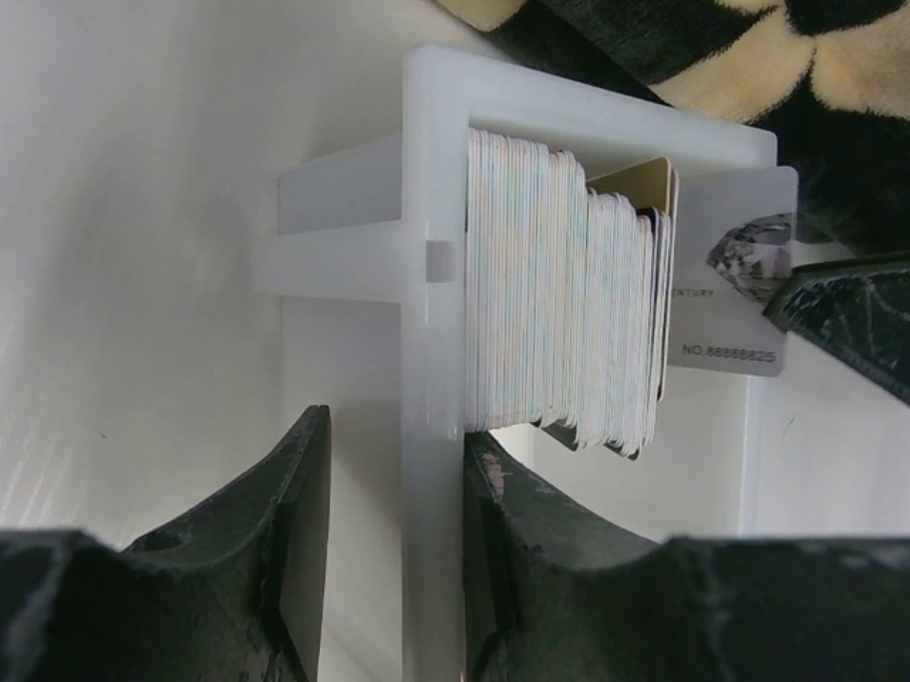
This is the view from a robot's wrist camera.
Q1. Sliding the silver-grey card at (731, 306) straight sideways out of the frame, which way is the shorter trip, left or right?
(A) left
(B) right
A1. B

Q2. With the picture turned half a revolution, where would the silver-grey card at (731, 306) lie relative to the gripper, left or right?
(A) right
(B) left
A2. B

